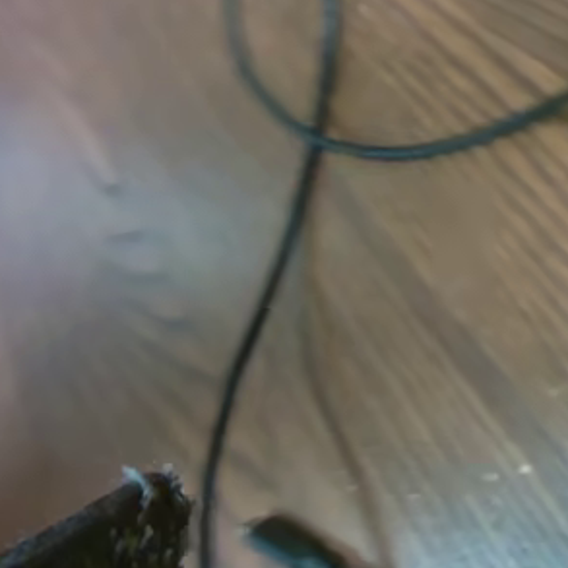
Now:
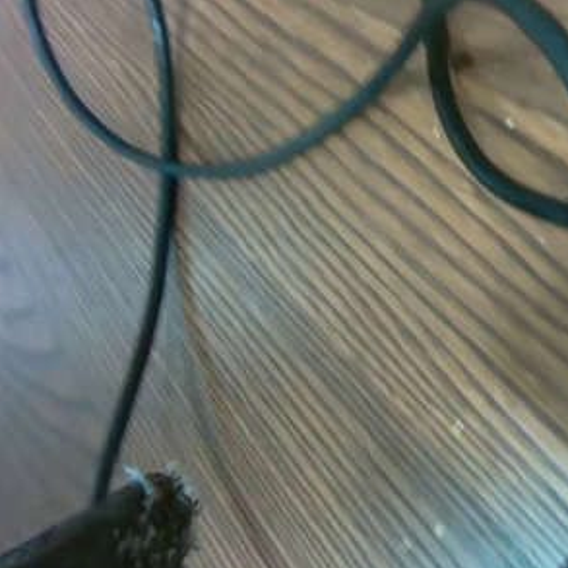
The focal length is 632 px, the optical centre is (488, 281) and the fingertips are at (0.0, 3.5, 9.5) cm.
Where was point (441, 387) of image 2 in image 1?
[546, 360]
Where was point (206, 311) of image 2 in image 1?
[331, 270]
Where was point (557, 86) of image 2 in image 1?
out of view
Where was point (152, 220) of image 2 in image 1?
[288, 181]
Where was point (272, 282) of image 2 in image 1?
[401, 253]
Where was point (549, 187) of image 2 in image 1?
out of view
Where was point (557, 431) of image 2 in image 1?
out of view
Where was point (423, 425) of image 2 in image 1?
[524, 387]
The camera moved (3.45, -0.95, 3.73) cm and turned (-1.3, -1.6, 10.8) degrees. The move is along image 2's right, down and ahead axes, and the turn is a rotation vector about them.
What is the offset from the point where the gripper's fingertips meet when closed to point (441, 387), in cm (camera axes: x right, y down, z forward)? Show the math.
Match in image 1: (546, 360)
Lens distortion: small
Corrected for the turn = (546, 360) rotated by (1.3, 1.6, -10.8) degrees = (576, 332)
Parallax in x = 576 - 441 = 135 px
Pixels from centre = 576 - 488 = 88 px
Depth = (focal length · move right - pixels from centre · move ahead) / parallax = (632 · 3.45 - 88 · 3.73) / 135 = (2180.4 - 328.24) / 135 = 1852.16 / 135 = 13.7 cm
Right of the camera = (x - centre x) · depth / focal length = (441 - 488) · 13.7 / 632 = -1.0 cm
Down from the camera = (y - centre y) · depth / focal length = (387 - 281) · 13.7 / 632 = 2.3 cm
Offset = (right, down, depth) - fingertips = (-1.0, 2.3, 13.7) - (0.0, 3.5, 9.5) = (-1.0, -1.2, 4.2) cm
Between the fingers? no
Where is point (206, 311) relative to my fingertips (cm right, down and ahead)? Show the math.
Match in image 1: (331, 270)
Lens distortion: small
Corrected for the turn = (331, 270) rotated by (1.3, 1.6, -10.8) degrees = (349, 284)
Parallax in x = 349 - 206 = 143 px
Pixels from centre = 349 - 488 = -139 px
Depth = (focal length · move right - pixels from centre · move ahead) / parallax = (632 · 3.45 - (-139) · 3.73) / 143 = (2180.4 - (-518.47)) / 143 = 2698.87 / 143 = 18.9 cm
Right of the camera = (x - centre x) · depth / focal length = (206 - 488) · 18.9 / 632 = -8.4 cm
Down from the camera = (y - centre y) · depth / focal length = (311 - 281) · 18.9 / 632 = 0.9 cm
Offset = (right, down, depth) - fingertips = (-8.4, 0.9, 18.9) - (0.0, 3.5, 9.5) = (-8.4, -2.6, 9.4) cm
Between the fingers? no
